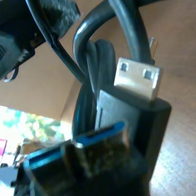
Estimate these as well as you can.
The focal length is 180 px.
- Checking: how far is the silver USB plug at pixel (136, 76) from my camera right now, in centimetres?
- 9.1 cm
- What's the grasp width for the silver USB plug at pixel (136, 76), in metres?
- 0.017 m
